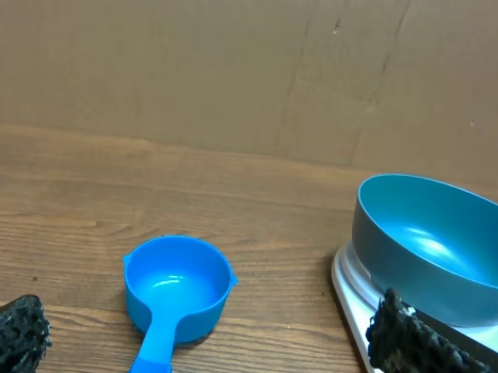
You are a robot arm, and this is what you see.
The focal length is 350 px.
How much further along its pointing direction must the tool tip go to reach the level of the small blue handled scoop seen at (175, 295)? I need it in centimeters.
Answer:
Estimated 16 cm.
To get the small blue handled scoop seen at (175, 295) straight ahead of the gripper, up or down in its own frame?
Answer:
It's down in the gripper's frame.
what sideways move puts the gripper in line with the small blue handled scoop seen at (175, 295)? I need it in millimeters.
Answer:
Close to 36 mm left.
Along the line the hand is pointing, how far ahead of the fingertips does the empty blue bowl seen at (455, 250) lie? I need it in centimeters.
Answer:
Approximately 23 cm.
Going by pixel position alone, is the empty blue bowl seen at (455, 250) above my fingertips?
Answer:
Yes.
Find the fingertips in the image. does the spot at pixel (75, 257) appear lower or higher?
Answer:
The spot at pixel (75, 257) is higher in the image.
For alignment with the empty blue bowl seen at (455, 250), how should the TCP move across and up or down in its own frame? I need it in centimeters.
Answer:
Move 25 cm right and 14 cm down.
